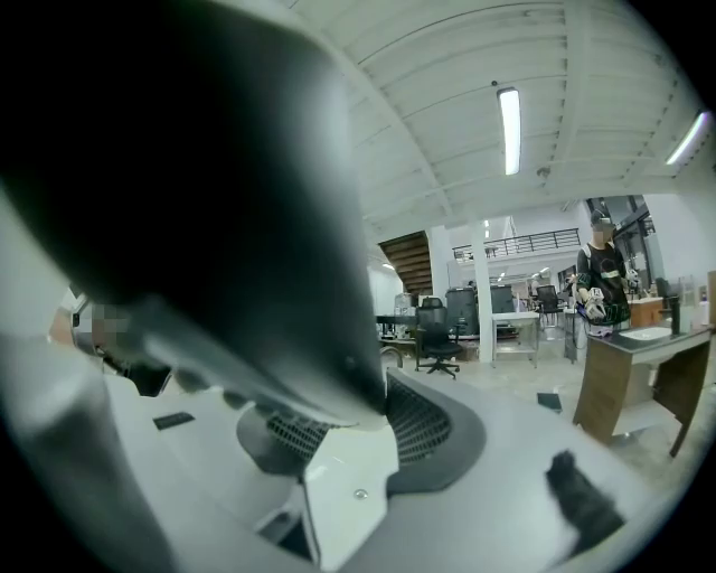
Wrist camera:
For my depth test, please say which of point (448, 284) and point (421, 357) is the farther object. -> Point (448, 284)
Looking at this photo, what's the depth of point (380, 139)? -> 162 centimeters
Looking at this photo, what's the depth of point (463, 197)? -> 265 centimeters
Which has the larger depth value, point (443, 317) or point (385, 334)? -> Point (385, 334)
